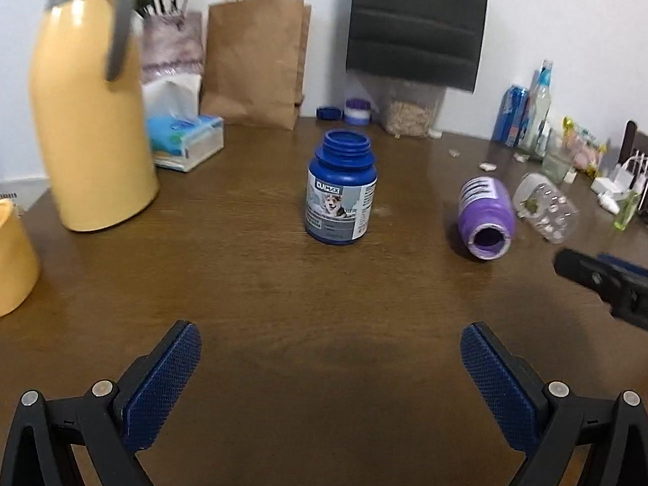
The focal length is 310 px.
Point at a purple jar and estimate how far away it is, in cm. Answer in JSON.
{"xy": [486, 223], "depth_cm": 26.6}
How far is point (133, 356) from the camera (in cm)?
17.4
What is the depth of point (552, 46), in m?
0.54
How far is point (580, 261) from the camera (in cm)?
13.8
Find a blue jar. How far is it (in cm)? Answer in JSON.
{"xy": [341, 176], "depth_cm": 25.7}
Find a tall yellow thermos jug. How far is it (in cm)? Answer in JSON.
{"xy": [108, 173], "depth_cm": 25.1}
